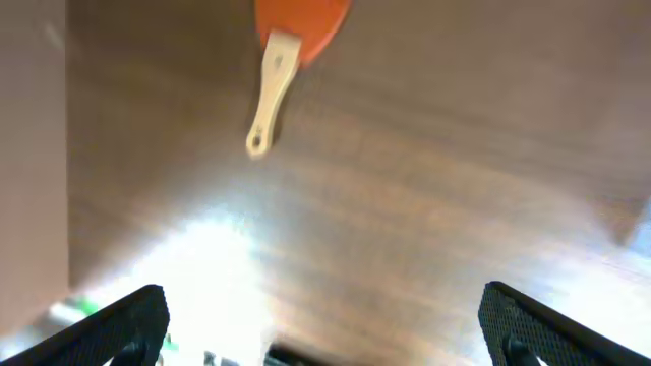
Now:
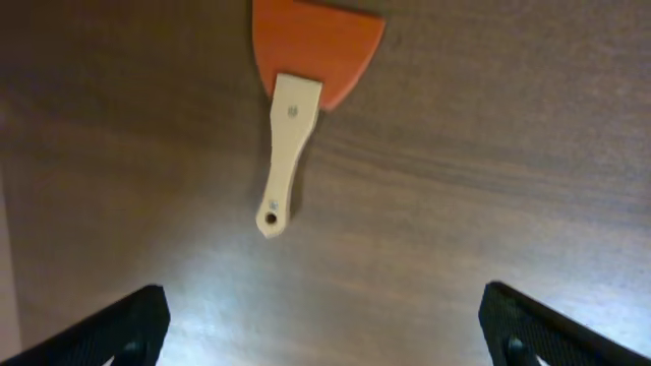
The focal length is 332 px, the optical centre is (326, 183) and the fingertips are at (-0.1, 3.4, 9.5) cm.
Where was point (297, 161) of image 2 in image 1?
[280, 100]
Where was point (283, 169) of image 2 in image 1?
[268, 103]
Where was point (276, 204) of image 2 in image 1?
[260, 130]
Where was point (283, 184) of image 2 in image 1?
[268, 117]
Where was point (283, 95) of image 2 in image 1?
[273, 46]
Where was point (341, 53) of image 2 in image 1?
[318, 17]
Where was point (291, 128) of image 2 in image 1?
[277, 73]
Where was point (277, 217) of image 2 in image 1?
[260, 141]
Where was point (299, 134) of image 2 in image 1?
[282, 78]
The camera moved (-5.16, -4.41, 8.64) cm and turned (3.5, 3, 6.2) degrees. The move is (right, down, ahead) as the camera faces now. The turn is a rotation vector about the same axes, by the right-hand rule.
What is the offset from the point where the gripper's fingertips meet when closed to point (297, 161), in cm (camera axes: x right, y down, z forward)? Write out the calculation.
Same point in image 1: (280, 100)
Lens distortion: small
Without the rotation = (280, 100) rotated by (-3.5, -3, -6.2) degrees = (255, 127)
Disparity in x = 255 - 297 = -42 px
Pixels from centre = 255 - 326 = -71 px
Depth = (focal length * move right - pixels from centre * move ahead) / disparity = (332 * (-5.16) - (-71) * 8.64) / (-42) = (-1713.12 - (-613.44)) / (-42) = -1099.68 / (-42) = 26.2 cm
Right of the camera = (x - centre x) * depth / focal length = (297 - 326) * 26.2 / 332 = -2.3 cm
Down from the camera = (y - centre y) * depth / focal length = (161 - 183) * 26.2 / 332 = -1.7 cm
Offset = (right, down, depth) - fingertips = (-2.3, -1.7, 26.2) - (-0.1, 3.4, 9.5) = (-2.2, -5.1, 16.7) cm
If I closed now, would that point be between the fingertips? no
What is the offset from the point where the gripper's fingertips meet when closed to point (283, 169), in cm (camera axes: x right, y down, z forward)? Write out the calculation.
Same point in image 1: (268, 103)
Lens distortion: small
Without the rotation = (268, 103) rotated by (-3.5, -3, -6.2) degrees = (244, 131)
Disparity in x = 244 - 283 = -39 px
Pixels from centre = 244 - 326 = -82 px
Depth = (focal length * move right - pixels from centre * move ahead) / disparity = (332 * (-5.16) - (-82) * 8.64) / (-39) = (-1713.12 - (-708.48)) / (-39) = -1004.64 / (-39) = 25.8 cm
Right of the camera = (x - centre x) * depth / focal length = (283 - 326) * 25.8 / 332 = -3.3 cm
Down from the camera = (y - centre y) * depth / focal length = (169 - 183) * 25.8 / 332 = -1.1 cm
Offset = (right, down, depth) - fingertips = (-3.3, -1.1, 25.8) - (-0.1, 3.4, 9.5) = (-3.2, -4.5, 16.3) cm
If I closed now, would that point be between the fingertips? no
